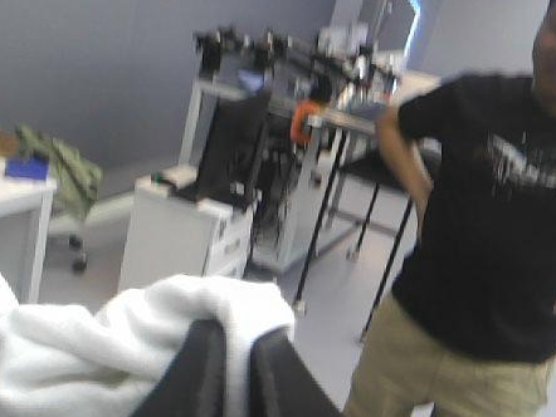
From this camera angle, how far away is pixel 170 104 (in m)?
4.016

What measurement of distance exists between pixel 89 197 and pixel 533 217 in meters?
2.169

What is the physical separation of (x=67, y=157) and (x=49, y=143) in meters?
0.111

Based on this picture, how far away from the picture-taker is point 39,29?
2856 millimetres

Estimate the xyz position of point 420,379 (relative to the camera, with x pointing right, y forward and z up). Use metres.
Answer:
(0.285, 1.287, -0.345)

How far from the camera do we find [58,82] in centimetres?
308.2

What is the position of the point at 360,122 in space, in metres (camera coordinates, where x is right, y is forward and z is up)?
(0.363, 2.786, 0.382)

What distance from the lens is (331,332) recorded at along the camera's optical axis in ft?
9.898

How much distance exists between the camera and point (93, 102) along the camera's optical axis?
11.062ft

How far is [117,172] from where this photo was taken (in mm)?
3794

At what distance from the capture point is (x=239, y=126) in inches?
94.83

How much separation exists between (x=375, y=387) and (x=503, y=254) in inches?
17.47

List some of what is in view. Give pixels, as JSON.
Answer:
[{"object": "T-shirt", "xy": [142, 330]}]

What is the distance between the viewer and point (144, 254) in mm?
2608

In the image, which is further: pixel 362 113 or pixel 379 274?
pixel 379 274

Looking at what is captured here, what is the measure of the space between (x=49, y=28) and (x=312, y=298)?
1.888 meters

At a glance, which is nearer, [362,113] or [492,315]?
[492,315]
